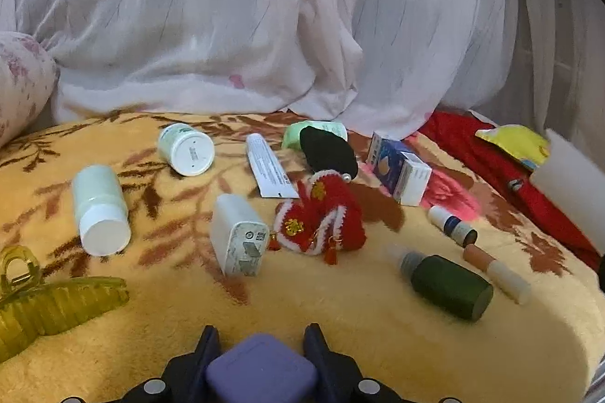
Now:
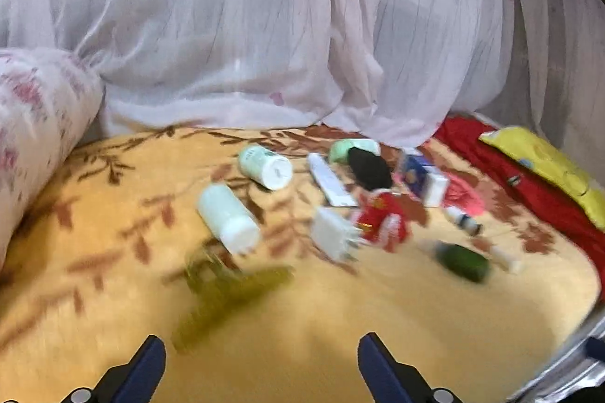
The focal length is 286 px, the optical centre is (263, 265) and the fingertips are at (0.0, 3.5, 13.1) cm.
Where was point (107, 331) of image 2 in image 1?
out of view
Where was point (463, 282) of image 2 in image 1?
[439, 321]
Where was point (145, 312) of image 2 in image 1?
out of view
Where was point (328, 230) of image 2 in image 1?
[221, 225]
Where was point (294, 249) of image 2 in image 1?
[177, 253]
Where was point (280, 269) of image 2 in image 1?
[107, 284]
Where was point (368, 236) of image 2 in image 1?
[298, 239]
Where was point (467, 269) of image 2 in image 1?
[450, 296]
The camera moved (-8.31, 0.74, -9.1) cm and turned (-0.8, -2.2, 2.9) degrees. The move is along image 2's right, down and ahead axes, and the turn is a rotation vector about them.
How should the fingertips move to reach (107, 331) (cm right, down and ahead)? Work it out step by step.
In image 1: out of view, so can't triangulate
Estimated depth ≈ 17.5 cm
Right of the camera ≈ -10.9 cm
Down from the camera ≈ 4.6 cm
Offset = (right, down, depth) − fingertips = (-10.9, 4.6, 17.5) − (0.0, 3.5, 13.1) = (-10.9, 1.1, 4.4) cm
Is that point where the fingertips would close? no
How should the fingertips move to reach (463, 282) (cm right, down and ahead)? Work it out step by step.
In image 1: (439, 321)
Lens distortion: noticeable, but triangulation still works here
With the camera's turn undone = (439, 321) rotated by (0.8, 2.2, -2.9) degrees = (457, 309)
Disparity in y = 309 − 282 = 27 px
Pixels from centre = 309 − 265 = 44 px
Depth = (focal length × move down − pixels from centre × move ahead) ÷ disparity = (286 × 0.74 − 44 × (-9.1)) ÷ 27 = (211.64 − (-400.4)) ÷ 27 = 612.04 ÷ 27 = 22.7 cm
Right of the camera ≈ 19.3 cm
Down from the camera ≈ 1.7 cm
Offset = (right, down, depth) − fingertips = (19.3, 1.7, 22.7) − (0.0, 3.5, 13.1) = (19.3, -1.8, 9.6) cm
Is that point where the fingertips would close? no
